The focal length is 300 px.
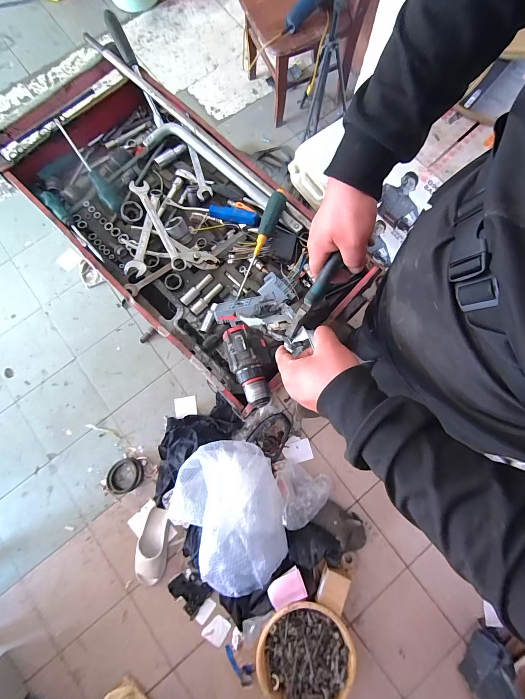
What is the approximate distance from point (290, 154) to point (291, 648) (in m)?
2.090

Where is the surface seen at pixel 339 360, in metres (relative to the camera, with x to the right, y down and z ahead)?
(0.088, 0.008, 0.346)

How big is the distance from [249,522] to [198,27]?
248.5cm

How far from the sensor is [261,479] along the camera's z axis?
1195mm

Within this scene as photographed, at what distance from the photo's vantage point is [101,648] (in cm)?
124.8

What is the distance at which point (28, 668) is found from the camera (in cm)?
127.1

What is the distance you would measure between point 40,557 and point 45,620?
0.214 m

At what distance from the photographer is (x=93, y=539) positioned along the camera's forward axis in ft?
4.286

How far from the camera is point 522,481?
0.266m

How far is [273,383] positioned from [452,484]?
1.037 ft

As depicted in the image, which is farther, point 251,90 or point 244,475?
point 251,90

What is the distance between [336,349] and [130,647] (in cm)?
150.1

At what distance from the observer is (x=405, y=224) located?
1012 millimetres

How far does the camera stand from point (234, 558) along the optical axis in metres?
1.081

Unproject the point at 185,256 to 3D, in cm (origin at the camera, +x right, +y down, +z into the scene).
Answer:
(-15.2, -19.1, 57.7)

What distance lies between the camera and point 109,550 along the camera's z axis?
1.301m

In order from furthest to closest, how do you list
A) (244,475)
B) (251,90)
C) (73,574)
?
(251,90), (73,574), (244,475)

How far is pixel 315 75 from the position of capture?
1232 millimetres

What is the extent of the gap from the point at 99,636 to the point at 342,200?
5.494 ft

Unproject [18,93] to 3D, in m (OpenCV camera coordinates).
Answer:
(-1.303, -1.385, 1.486)

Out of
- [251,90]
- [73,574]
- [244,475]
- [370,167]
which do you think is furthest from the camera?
[251,90]

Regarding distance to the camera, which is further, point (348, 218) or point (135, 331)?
point (135, 331)

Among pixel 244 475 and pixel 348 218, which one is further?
pixel 244 475
